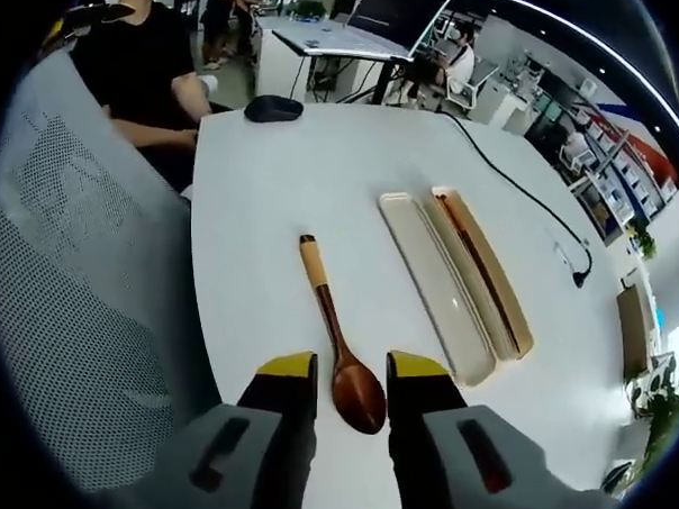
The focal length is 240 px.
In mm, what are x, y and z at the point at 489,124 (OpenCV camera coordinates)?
(1947, -1694, 2298)

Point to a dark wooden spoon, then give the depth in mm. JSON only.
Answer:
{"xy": [333, 328], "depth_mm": 195}

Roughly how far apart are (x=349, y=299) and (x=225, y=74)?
322.4 centimetres

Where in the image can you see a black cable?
[536, 199]

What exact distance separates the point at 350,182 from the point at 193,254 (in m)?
0.206

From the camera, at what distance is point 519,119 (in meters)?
2.235

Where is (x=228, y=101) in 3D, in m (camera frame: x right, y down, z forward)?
(-1.011, -1.375, 1.655)

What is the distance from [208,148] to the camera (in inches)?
11.34

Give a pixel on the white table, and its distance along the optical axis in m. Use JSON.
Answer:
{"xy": [257, 210], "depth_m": 0.248}

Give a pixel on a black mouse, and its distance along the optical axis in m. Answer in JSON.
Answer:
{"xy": [273, 110], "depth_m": 0.326}

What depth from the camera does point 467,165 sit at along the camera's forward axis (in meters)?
0.403

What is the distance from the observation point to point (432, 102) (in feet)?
6.640

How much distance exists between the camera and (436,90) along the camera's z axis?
1.717 meters

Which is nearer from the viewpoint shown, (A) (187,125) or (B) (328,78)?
(A) (187,125)

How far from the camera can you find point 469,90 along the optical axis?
5.071 feet

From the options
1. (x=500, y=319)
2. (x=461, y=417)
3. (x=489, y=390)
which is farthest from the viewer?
(x=500, y=319)

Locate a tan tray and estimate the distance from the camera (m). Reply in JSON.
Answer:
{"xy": [487, 275], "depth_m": 0.248}

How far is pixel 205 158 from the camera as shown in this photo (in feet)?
0.907

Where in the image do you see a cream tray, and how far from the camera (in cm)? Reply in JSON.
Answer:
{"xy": [436, 287], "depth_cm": 23.9}

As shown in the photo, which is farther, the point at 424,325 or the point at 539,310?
the point at 539,310

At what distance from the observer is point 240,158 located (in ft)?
0.940

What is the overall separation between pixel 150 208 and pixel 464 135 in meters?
0.676

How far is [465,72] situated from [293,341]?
7.953 ft
